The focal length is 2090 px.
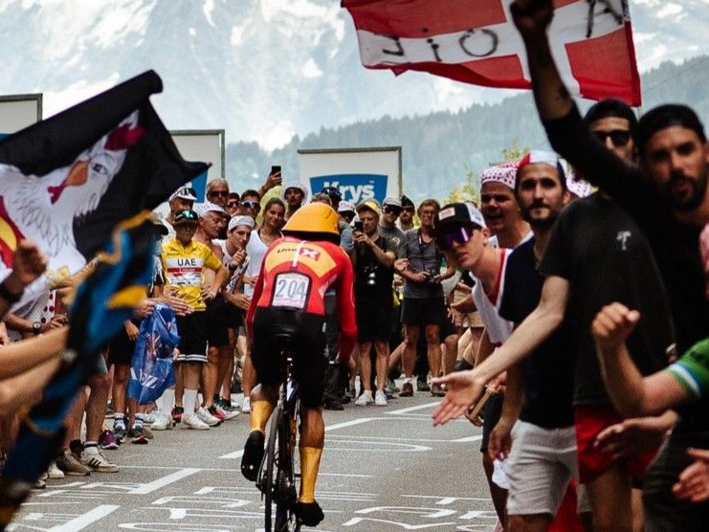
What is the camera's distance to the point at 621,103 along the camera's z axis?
8.64 metres

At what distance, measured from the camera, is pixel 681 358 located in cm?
715

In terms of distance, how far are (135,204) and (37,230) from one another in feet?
1.20

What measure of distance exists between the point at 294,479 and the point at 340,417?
1120cm

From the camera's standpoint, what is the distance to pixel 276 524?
1241 centimetres

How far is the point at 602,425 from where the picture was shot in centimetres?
841

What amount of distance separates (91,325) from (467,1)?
25.9 ft

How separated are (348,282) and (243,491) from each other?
273 cm

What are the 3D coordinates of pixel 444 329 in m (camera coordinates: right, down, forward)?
(1.26, 0.89, 29.57)

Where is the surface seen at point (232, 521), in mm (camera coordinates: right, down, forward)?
(-827, 1719, 14151)

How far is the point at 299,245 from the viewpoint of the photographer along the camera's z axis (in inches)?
530

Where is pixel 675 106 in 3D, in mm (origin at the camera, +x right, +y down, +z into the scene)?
(1104, -550, 7249)

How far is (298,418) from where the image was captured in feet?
43.3

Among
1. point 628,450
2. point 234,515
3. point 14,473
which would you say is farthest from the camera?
point 234,515

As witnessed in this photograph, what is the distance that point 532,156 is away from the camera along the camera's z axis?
9.53 metres

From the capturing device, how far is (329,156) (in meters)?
46.0

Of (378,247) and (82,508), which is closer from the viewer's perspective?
(82,508)

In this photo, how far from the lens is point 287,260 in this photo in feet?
43.7

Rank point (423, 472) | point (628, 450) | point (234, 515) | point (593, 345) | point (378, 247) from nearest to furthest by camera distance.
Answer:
point (628, 450), point (593, 345), point (234, 515), point (423, 472), point (378, 247)

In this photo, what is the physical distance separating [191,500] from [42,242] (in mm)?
8038

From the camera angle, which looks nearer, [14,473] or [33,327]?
[14,473]

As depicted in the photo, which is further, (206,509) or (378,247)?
(378,247)

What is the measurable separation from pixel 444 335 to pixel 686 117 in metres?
22.3
